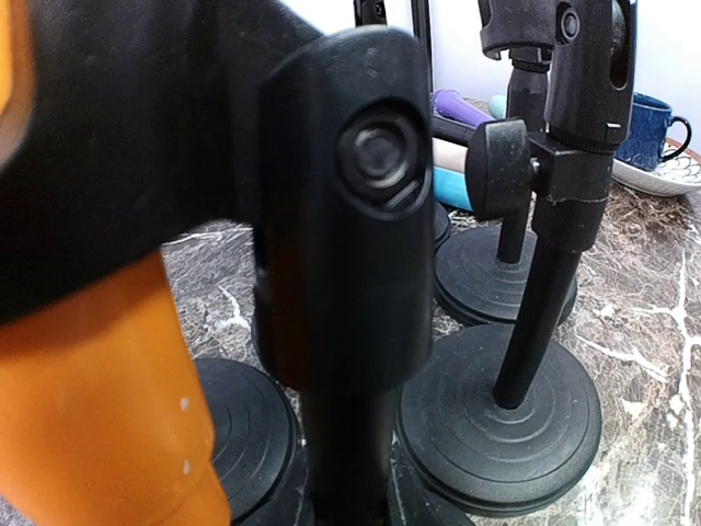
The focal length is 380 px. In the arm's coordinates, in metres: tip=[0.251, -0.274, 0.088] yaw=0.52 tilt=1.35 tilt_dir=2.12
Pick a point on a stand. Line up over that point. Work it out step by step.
Stand: at (500, 421)
Going straight down, the gripper lands at: (350, 464)
Offset right in the picture ~ 0.065 m
Offset up in the picture ~ 0.039 m
Picture right, in the arm's axes = (cos(yaw), sin(yaw)) = (cos(0.52), sin(0.52)) = (0.868, 0.497)
Picture up, in the arm's axes = (-sin(yaw), cos(yaw)) = (-0.497, 0.868)
Move = offset right * picture right + offset up * picture up = 0.065 * (0.868, 0.497) + 0.039 * (-0.497, 0.868) = (0.037, 0.066) m
New position = tip + move = (0.251, -0.274) + (0.037, 0.066) = (0.288, -0.208) m
Length of the move = sqrt(0.037**2 + 0.066**2) = 0.076 m
Lined up to begin with (within 0.02 m)? 0.076 >= 0.02, so no
